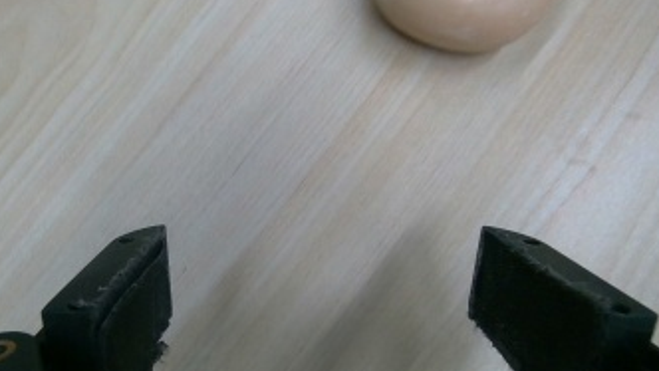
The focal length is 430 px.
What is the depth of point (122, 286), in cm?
7.2
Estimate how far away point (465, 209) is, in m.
0.129
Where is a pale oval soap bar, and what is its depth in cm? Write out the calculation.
Pixel: (467, 20)
Edge pixels: (388, 19), (536, 19)
Size in the image = 536 - 388 = 148 px
Real size ~ 4.0 cm
Depth = focal length * real size / size in the image = 430 * 4.0 / 148 = 11.6 cm
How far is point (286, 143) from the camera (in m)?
0.135
